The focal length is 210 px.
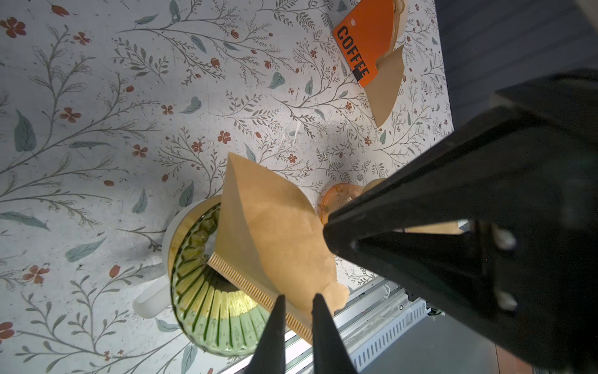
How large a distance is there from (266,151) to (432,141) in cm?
46.7

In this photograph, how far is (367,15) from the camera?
1.107 feet

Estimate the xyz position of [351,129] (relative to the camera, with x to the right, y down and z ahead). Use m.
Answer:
(0.100, -0.104, 0.401)

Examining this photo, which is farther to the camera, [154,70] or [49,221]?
[154,70]

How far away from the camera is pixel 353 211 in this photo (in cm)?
9.0

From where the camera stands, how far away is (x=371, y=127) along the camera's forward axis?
432 mm

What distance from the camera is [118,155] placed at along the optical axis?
22.3 centimetres

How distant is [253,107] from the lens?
30.3 cm

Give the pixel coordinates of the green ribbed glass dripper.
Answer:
(207, 301)

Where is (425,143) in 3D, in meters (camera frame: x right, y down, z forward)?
(0.322, -0.105, 0.533)

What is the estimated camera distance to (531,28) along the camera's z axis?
513 millimetres

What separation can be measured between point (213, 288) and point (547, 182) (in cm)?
17.6

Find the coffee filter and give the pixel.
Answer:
(275,233)

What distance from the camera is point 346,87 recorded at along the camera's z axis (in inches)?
15.87

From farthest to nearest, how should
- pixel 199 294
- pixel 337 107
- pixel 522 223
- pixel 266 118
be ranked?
pixel 337 107 > pixel 266 118 > pixel 199 294 > pixel 522 223

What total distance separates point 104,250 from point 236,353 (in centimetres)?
18.2

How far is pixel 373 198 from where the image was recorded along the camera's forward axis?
88 millimetres

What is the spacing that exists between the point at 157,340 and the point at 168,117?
235mm
